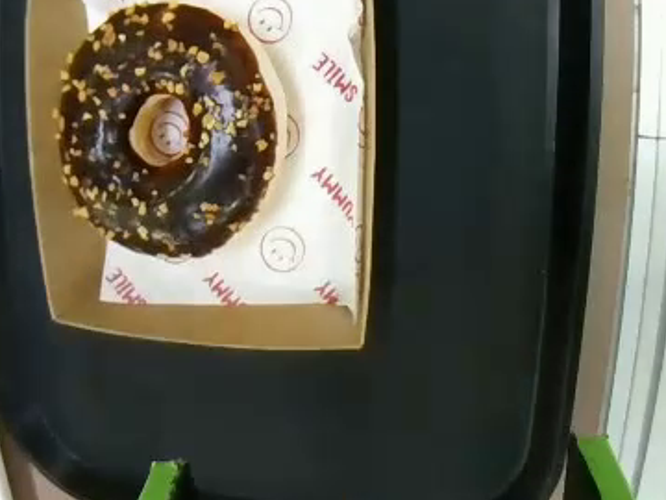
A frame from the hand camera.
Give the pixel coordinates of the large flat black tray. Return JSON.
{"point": [454, 180]}
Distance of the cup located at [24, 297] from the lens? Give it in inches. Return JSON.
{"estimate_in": null}
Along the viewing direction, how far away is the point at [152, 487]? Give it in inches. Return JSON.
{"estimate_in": 4.9}
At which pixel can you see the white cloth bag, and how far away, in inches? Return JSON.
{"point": null, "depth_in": null}
